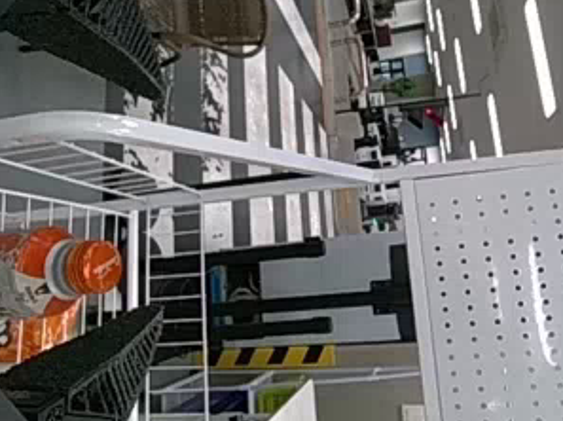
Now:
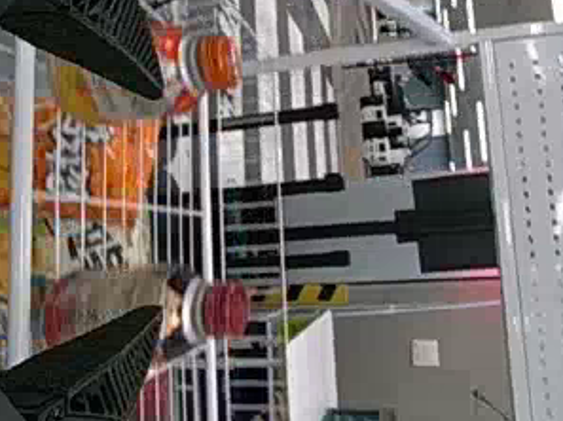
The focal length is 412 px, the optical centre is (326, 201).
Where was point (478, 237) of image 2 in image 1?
hidden
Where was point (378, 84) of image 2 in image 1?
[371, 125]
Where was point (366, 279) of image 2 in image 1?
[352, 340]
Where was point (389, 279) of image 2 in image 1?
[376, 339]
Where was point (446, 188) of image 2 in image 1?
hidden
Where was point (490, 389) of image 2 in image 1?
out of view
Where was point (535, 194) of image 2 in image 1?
[458, 340]
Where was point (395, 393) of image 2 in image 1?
out of view
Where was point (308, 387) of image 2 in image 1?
out of view
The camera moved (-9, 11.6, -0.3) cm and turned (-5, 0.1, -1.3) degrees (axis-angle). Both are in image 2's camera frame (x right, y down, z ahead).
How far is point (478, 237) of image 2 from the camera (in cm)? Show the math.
Same point in image 1: hidden, so can't triangulate
Depth by eye ≈ 135.4 cm
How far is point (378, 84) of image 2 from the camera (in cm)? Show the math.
Same point in image 1: (371, 125)
Lens distortion: small
Corrected for the turn = (371, 125) rotated by (5, -0.1, 1.3) degrees = (373, 88)
Parallax in x = 373 - 378 = -5 px, too small to triangulate
Depth by eye ≈ 935.1 cm
